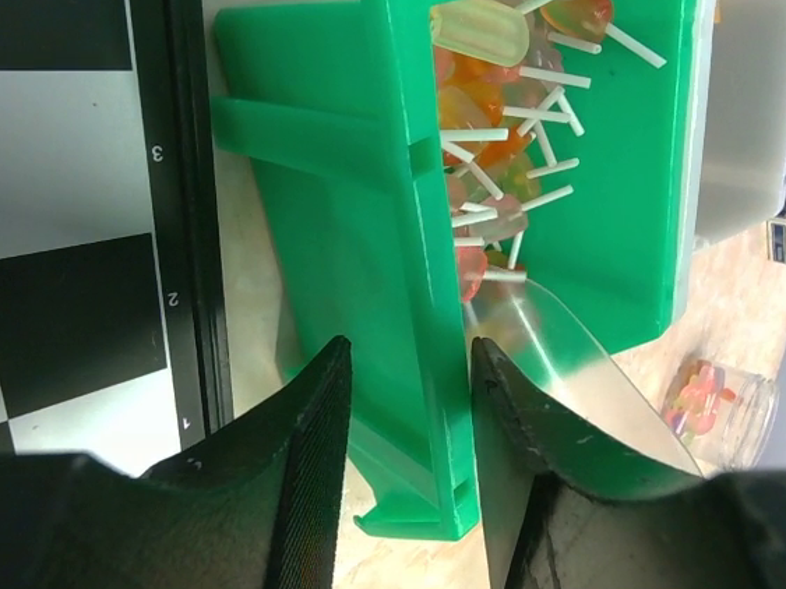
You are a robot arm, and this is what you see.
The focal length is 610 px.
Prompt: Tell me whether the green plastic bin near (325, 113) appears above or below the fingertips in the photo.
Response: Above

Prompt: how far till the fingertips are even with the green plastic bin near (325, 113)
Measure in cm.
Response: 2.2 centimetres

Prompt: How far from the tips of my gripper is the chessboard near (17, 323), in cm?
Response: 8.6 centimetres

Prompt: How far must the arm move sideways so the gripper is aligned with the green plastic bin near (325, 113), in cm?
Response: Left 1.7 centimetres

